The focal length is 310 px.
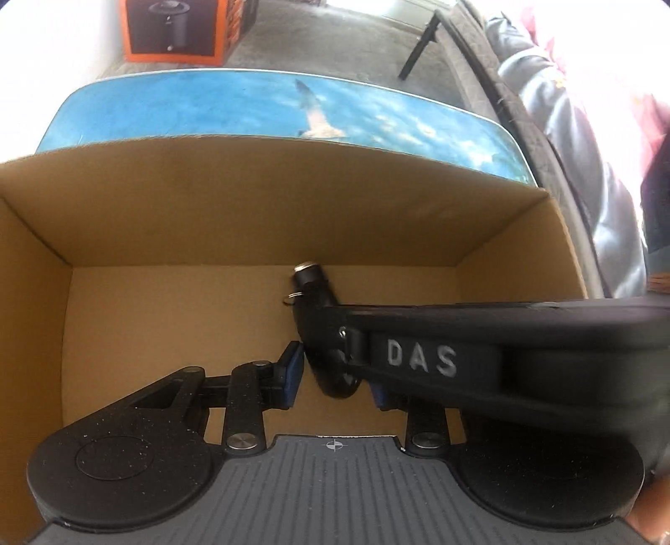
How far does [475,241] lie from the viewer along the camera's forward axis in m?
0.205

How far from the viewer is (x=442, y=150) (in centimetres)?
30.1

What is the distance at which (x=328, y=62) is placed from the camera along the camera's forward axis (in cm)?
102.3

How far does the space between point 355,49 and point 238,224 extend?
4.472 ft

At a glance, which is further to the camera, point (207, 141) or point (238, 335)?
point (238, 335)

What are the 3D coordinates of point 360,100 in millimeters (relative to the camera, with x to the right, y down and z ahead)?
(26, -186, 295)

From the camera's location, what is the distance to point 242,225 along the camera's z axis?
0.160m

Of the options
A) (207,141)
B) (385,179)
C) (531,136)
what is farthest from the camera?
(531,136)

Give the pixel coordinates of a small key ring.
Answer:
(293, 295)

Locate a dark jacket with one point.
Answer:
(657, 199)

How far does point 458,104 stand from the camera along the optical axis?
3.663ft

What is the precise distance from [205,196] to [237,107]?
0.557ft

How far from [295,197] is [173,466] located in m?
0.123

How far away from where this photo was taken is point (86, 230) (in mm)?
134

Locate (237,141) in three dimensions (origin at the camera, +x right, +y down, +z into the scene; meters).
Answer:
(-0.037, -0.051, 0.106)

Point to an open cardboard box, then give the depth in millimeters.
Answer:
(210,201), 136 millimeters

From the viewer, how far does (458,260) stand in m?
0.236

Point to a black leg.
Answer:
(419, 47)

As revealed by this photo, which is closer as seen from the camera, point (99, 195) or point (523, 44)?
point (99, 195)

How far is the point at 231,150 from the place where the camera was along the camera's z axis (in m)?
0.110

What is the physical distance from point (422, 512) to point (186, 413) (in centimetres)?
6.1
